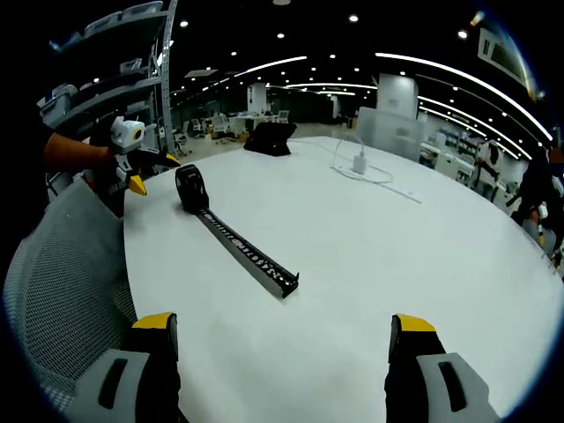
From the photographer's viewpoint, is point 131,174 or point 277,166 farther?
point 277,166

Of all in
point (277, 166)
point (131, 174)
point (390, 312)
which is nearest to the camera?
point (390, 312)

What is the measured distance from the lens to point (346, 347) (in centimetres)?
14.1

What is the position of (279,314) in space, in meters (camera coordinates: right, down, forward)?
(-0.005, 0.092, 0.174)

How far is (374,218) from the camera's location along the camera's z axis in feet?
1.007

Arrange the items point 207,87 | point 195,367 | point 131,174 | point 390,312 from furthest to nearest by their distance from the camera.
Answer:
point 207,87
point 131,174
point 390,312
point 195,367

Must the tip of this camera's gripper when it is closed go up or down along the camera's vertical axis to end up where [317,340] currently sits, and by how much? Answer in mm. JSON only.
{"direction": "down", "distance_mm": 49}

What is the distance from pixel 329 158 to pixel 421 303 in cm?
51.0

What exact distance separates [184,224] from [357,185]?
37.8cm

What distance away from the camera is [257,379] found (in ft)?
0.389

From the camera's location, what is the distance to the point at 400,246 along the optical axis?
24.7cm

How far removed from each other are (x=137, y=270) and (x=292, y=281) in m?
0.226

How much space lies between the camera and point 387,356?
12.6 centimetres

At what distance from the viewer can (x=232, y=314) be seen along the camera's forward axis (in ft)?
0.566

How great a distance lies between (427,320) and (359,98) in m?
5.815

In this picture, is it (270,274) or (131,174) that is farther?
(131,174)

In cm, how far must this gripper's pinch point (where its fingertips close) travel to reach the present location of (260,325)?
6.1

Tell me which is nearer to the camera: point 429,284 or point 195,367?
point 195,367

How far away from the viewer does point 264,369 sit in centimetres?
12.7

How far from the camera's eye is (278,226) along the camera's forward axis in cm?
28.8

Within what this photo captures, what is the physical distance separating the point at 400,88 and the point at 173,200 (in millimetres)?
4534

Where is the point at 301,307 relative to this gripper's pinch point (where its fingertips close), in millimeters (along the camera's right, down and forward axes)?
(14, 26, 54)

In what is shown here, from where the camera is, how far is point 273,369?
0.127 m

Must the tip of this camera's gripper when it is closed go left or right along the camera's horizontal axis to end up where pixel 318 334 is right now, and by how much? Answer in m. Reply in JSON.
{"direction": "right", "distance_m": 0.028}

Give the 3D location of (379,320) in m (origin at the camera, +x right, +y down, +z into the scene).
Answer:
(0.100, 0.102, 0.160)

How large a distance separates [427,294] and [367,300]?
0.092 metres

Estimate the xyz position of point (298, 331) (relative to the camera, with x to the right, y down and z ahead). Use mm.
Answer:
(13, 104, 158)
